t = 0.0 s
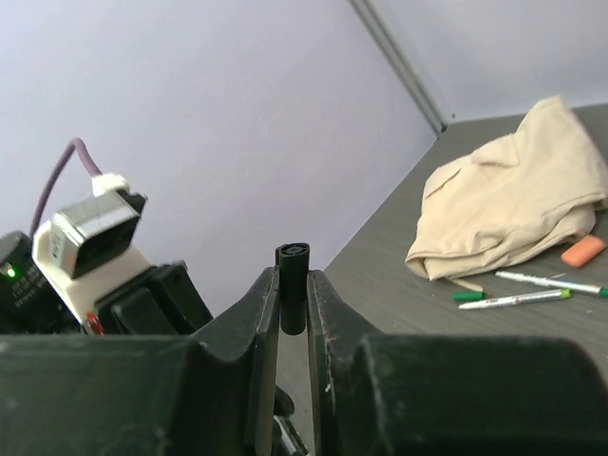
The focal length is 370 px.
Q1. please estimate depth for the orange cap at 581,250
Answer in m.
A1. 0.431 metres.

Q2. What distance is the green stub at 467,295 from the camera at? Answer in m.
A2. 0.505 metres.

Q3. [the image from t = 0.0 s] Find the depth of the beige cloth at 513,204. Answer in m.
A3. 0.519 metres.

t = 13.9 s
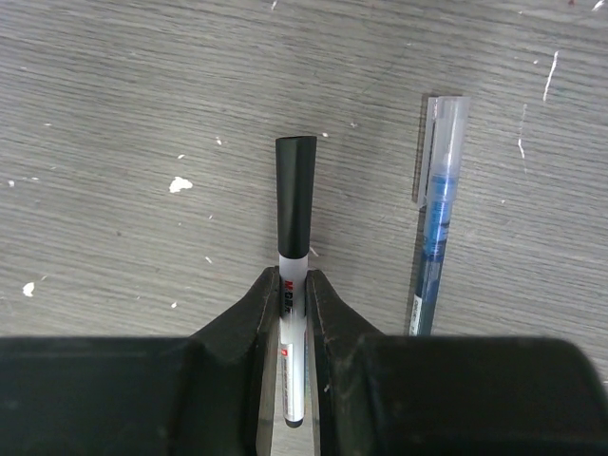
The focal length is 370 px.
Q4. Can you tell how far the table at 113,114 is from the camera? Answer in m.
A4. 0.158 metres.

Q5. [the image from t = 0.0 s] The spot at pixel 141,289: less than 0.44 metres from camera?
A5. Yes.

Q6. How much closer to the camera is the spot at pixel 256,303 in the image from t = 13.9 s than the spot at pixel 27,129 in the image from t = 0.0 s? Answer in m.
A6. 0.520 metres.

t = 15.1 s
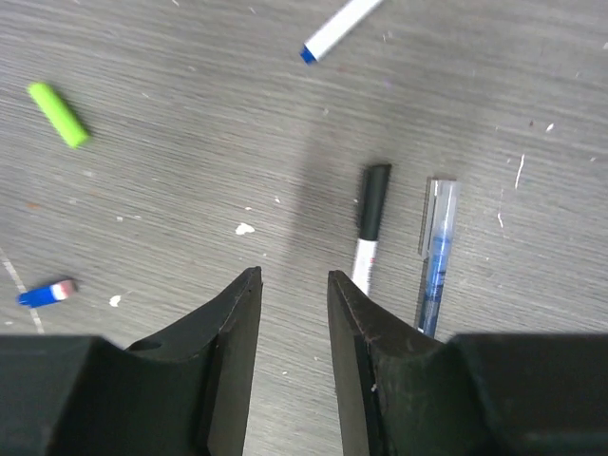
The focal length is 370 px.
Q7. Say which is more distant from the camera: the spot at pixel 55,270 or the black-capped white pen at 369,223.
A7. The spot at pixel 55,270.

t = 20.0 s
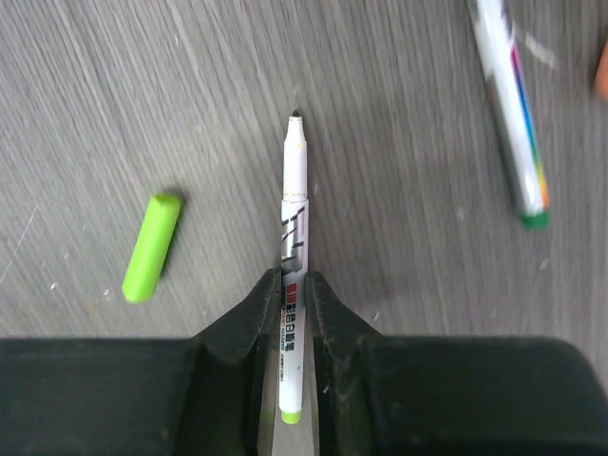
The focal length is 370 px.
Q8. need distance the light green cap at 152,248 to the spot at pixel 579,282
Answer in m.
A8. 0.171 metres.

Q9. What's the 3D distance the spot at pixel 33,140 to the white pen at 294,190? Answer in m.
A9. 0.098 metres.

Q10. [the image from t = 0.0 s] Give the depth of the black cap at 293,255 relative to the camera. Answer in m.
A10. 0.138 metres.

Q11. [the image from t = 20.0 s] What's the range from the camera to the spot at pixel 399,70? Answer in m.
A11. 0.126 metres.

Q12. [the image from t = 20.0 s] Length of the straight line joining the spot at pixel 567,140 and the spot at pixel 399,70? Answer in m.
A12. 0.067 metres.

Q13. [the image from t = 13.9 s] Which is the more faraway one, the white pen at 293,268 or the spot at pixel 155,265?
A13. The spot at pixel 155,265.

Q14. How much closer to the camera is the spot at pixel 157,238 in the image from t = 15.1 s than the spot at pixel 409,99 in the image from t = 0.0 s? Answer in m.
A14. 0.669 metres.

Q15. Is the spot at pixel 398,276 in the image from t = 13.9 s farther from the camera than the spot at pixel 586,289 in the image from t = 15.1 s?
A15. No.

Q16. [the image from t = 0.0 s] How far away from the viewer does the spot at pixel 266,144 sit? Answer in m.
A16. 0.788 metres.

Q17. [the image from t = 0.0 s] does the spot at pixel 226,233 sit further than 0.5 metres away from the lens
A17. Yes.

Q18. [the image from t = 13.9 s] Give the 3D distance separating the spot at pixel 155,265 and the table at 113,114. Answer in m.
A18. 0.071 metres.

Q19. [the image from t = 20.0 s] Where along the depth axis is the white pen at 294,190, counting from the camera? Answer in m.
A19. 0.135 metres.

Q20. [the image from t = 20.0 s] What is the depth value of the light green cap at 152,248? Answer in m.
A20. 0.137 metres.

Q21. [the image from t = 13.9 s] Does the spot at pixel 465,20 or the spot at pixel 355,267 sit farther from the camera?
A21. The spot at pixel 355,267.

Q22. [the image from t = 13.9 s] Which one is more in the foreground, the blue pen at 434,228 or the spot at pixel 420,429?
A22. The spot at pixel 420,429.

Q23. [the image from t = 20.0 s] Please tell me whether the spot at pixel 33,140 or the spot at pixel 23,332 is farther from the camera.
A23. The spot at pixel 23,332.

